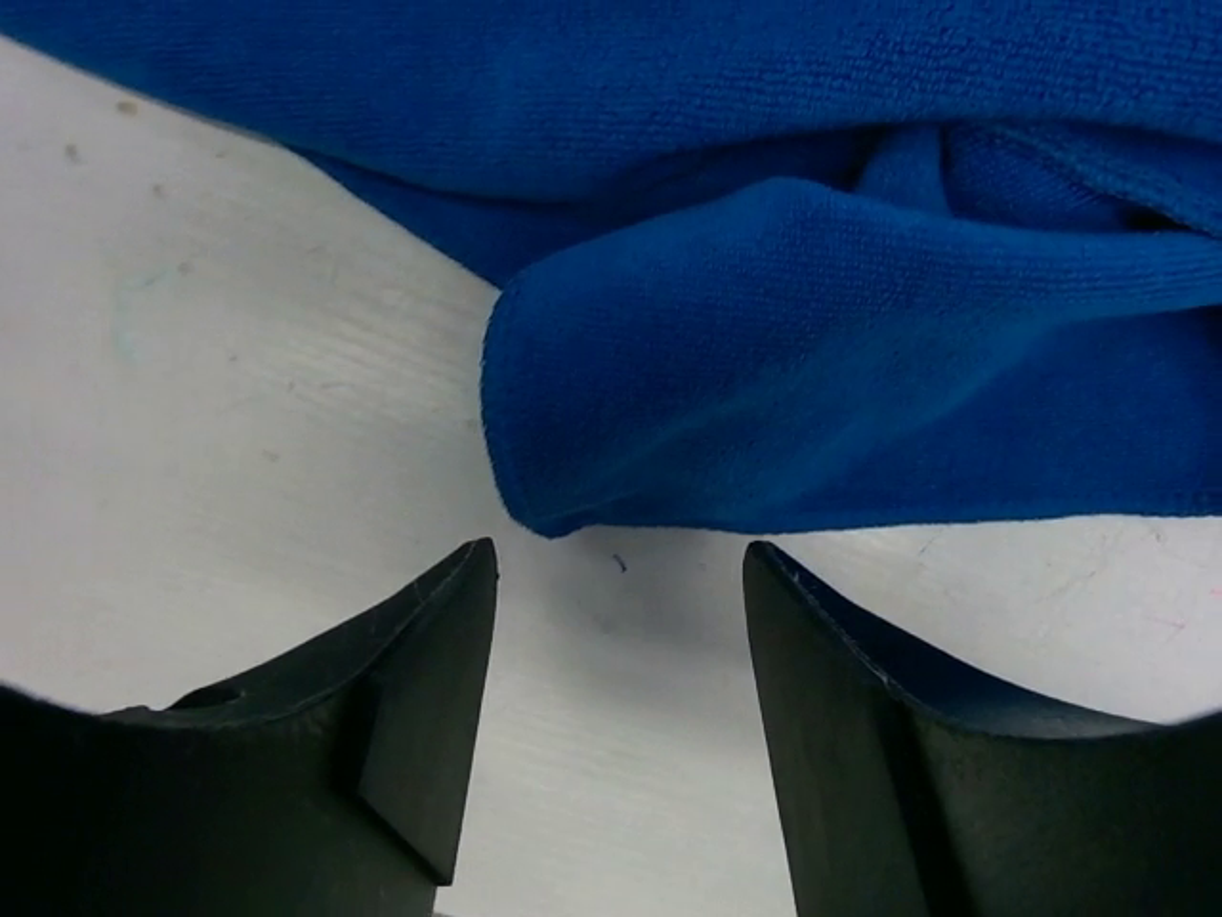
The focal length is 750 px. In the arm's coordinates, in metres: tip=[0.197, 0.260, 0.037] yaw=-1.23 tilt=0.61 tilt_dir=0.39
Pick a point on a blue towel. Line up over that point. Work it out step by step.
Blue towel: at (860, 262)
Spot straight below the gripper: (623, 526)
Error right in the image: about 0.037 m
Error up in the image: about 0.057 m
Image right, in the arm's axes = (cos(yaw), sin(yaw)) = (cos(-1.23), sin(-1.23)) = (0.334, -0.942)
Image up, in the arm's axes = (-sin(yaw), cos(yaw)) = (0.942, 0.334)
Move = error right * image right + error up * image up = 0.037 * (0.334, -0.942) + 0.057 * (0.942, 0.334) = (0.066, -0.016) m
Target = tip + move = (0.197, 0.260) + (0.066, -0.016) = (0.263, 0.244) m
Distance to move = sqrt(0.066^2 + (-0.016)^2) = 0.068 m
Already lined up (within 0.02 m)? 0.068 >= 0.02, so no
